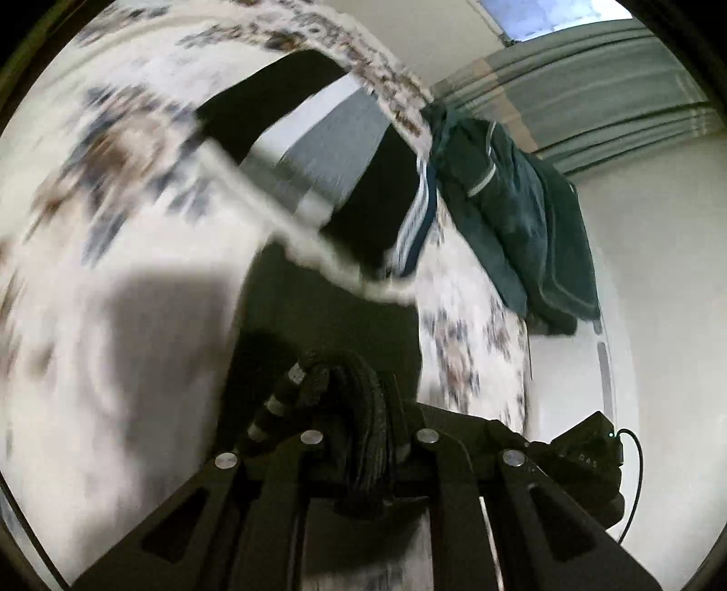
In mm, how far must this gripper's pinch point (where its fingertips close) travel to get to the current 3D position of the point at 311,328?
150

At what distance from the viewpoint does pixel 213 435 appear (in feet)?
0.596

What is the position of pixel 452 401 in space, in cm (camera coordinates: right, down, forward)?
(15.2, 16.3, 44.7)

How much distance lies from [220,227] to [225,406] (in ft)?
0.514

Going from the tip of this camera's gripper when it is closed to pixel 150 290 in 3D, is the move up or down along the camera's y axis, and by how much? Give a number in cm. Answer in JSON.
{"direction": "up", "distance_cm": 4.8}

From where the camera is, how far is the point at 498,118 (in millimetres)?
1061

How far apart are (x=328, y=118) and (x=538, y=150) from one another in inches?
58.76

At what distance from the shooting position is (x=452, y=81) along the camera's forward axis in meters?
0.949

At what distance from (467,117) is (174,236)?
0.886 metres

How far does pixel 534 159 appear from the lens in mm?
889

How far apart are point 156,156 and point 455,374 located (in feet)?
1.747

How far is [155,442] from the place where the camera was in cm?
14.5

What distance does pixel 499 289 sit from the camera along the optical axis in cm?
75.1

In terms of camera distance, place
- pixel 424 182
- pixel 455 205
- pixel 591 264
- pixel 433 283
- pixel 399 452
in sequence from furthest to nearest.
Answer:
pixel 591 264 → pixel 455 205 → pixel 433 283 → pixel 424 182 → pixel 399 452

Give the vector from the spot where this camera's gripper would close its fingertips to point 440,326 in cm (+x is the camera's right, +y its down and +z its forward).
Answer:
(13.0, -0.2, 33.3)

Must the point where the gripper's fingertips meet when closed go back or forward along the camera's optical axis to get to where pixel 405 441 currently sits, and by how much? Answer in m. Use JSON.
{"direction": "back", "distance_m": 0.052}

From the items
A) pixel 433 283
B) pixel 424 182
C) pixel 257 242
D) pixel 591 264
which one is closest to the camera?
pixel 257 242

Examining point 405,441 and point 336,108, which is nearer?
point 405,441

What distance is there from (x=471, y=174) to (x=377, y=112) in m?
0.366

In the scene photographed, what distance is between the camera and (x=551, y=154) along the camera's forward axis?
1128 millimetres

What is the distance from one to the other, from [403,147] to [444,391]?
382 millimetres

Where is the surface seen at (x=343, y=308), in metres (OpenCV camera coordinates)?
(-0.023, 0.002, 0.307)

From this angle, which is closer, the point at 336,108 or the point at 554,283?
the point at 336,108

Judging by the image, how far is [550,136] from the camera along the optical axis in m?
1.043

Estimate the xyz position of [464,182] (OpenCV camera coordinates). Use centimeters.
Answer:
(24.0, -29.8, 59.6)

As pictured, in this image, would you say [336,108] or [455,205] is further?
[455,205]

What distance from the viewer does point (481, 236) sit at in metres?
0.665
